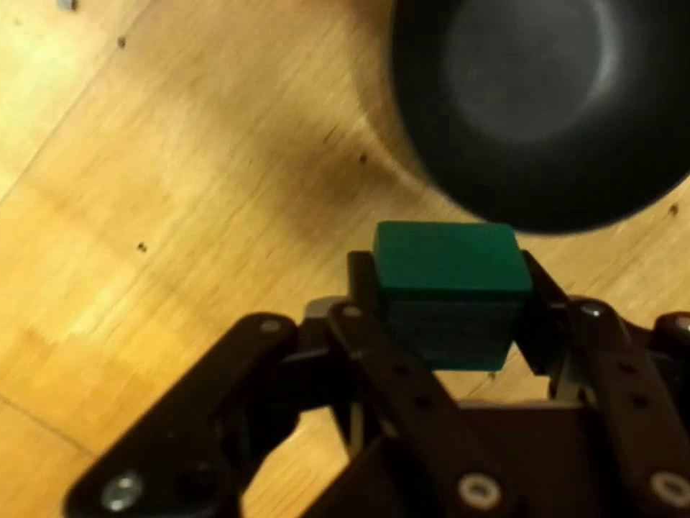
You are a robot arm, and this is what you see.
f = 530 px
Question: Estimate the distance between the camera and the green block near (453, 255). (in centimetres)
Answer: 14.9 cm, roughly.

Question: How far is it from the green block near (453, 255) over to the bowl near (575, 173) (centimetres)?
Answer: The distance is about 22.9 cm.

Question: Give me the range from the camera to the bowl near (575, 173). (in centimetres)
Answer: I'd estimate 33.8 cm.

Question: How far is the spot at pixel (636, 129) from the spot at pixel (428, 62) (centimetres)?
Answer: Estimated: 13.8 cm.

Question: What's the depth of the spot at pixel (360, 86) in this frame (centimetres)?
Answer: Around 34.2 cm.

